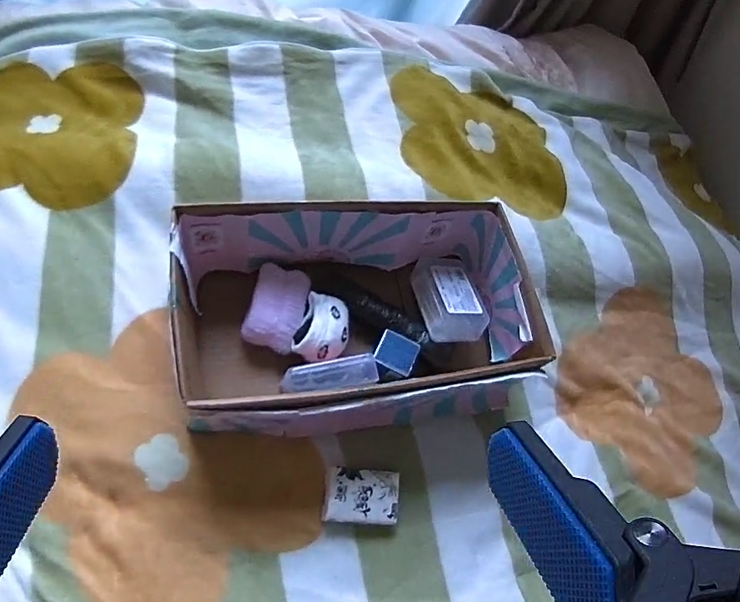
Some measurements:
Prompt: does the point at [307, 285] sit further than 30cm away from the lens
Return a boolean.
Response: true

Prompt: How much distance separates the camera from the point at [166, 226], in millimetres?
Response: about 491mm

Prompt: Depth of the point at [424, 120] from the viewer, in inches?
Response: about 25.7in

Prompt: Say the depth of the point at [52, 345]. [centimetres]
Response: about 40.0cm

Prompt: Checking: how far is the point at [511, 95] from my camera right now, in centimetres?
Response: about 74.5cm

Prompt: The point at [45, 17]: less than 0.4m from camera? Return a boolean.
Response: false

